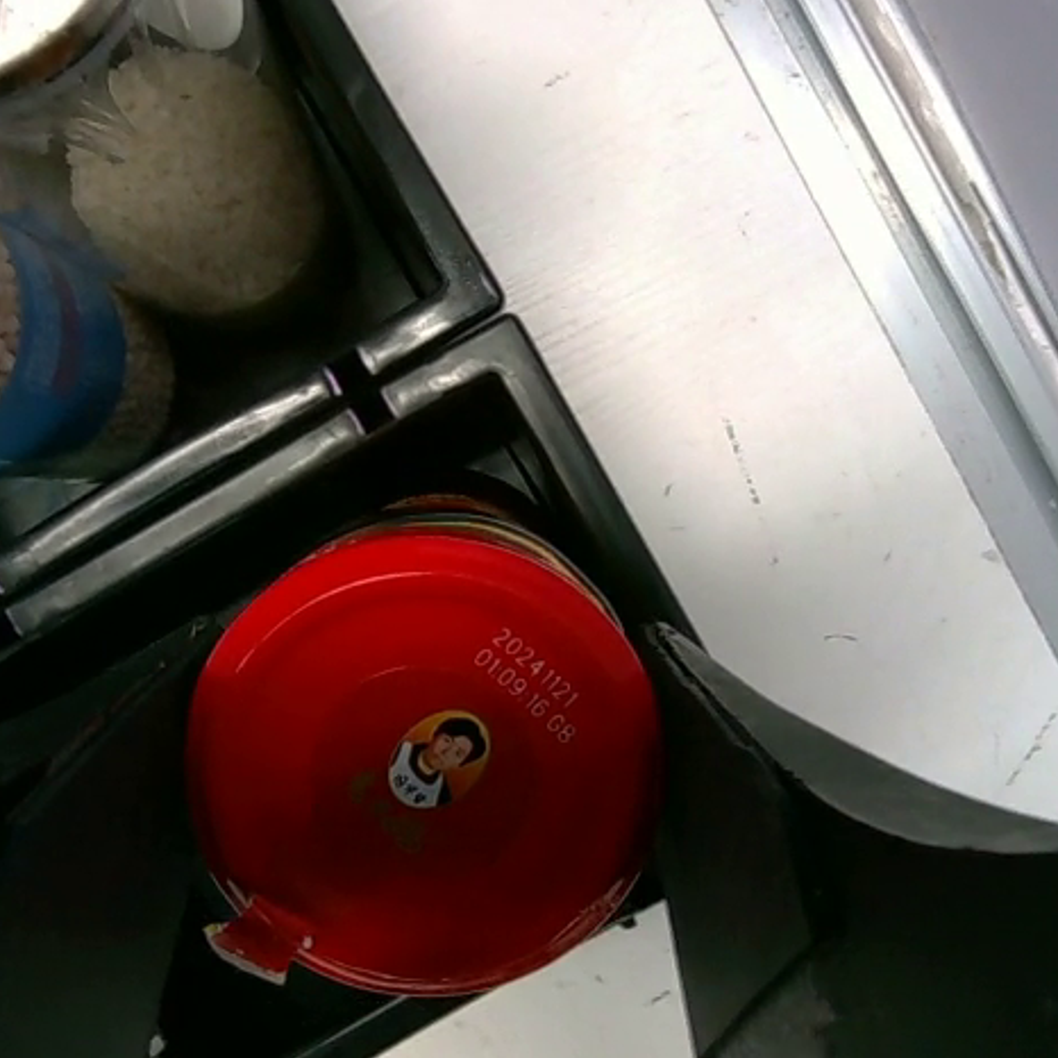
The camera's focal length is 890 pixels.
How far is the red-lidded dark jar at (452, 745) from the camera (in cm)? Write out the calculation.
Actual size: about 5.9 cm
Edge pixels: (191, 745), (659, 745)
Size in the image = 659 - 191 = 468 px
Depth = focal length * actual size / size in the image = 890 * 5.9 / 468 = 11.2 cm
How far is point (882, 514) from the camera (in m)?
0.255
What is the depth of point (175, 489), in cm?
18.1
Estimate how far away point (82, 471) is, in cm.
22.9
